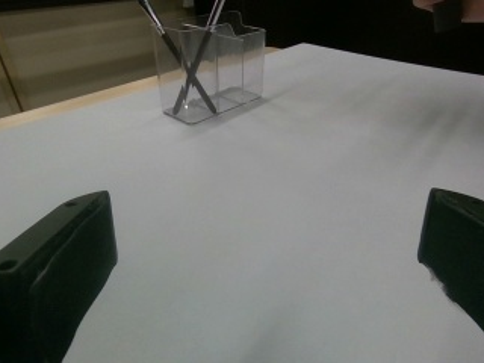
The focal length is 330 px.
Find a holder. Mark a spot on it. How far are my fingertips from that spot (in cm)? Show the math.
Where the fingertips would meet: at (263, 203), depth ≈ 11.4 cm
Holder: at (209, 58), depth ≈ 34.8 cm
Forward = object depth − fingertip depth = 34.8 − 11.4 = 23.4 cm
Right of the fingertips ≈ -3.7 cm
Down from the fingertips ≈ -13.9 cm
Distance = √(forward² + right² + down²) = √(23.4² + (-3.7)² + (-13.9)²) = 27.5 cm
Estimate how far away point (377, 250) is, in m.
0.217
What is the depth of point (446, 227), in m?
0.069
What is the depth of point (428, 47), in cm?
82.8
